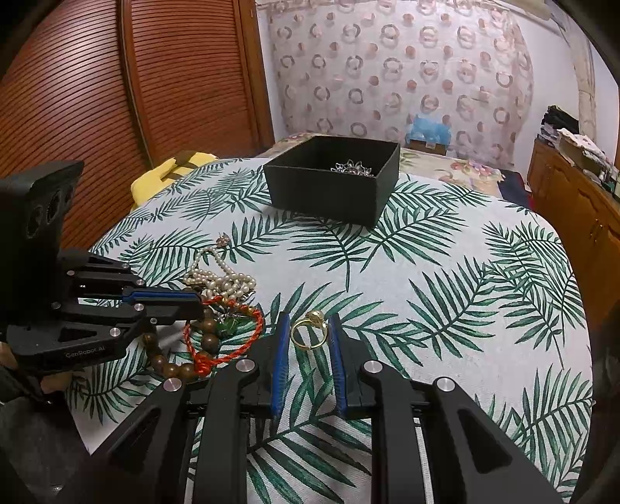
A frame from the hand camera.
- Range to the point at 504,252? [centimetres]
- 18.6cm.
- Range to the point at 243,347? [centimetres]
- 15.3cm.
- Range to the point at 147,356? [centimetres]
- 14.8cm.
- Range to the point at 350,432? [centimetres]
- 10.8cm.
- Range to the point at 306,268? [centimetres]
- 20.6cm.
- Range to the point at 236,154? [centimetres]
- 122.0cm.
